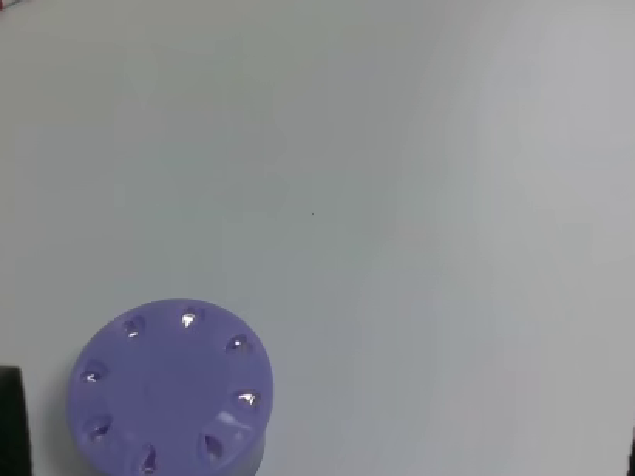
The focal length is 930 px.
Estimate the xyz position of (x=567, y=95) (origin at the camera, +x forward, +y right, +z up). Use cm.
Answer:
(50.7, 13.6, 7.8)

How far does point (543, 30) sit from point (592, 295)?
17.9 centimetres

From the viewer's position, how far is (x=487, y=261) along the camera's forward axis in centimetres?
44.4

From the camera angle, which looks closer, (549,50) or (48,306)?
(48,306)

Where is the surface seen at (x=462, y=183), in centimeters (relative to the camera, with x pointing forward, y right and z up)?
(47.2, 7.4, 2.8)

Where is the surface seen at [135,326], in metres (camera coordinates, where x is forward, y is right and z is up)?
(0.363, -0.071, -0.034)

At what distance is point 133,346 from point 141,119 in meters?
0.175

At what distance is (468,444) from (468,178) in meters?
0.142

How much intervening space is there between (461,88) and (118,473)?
285 millimetres

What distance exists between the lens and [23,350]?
0.416m

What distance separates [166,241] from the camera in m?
0.450

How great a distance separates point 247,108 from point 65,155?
9.9 centimetres

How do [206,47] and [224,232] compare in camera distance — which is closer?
[224,232]

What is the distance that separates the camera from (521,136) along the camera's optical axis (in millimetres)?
490

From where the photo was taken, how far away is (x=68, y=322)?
1.392 ft

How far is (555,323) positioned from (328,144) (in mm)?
147

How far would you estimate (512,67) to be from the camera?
1.703 ft

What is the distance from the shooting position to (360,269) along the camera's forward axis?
1.449 ft

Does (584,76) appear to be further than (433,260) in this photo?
Yes

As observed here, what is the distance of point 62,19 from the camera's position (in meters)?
0.539

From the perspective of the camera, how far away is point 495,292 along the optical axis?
0.435 m
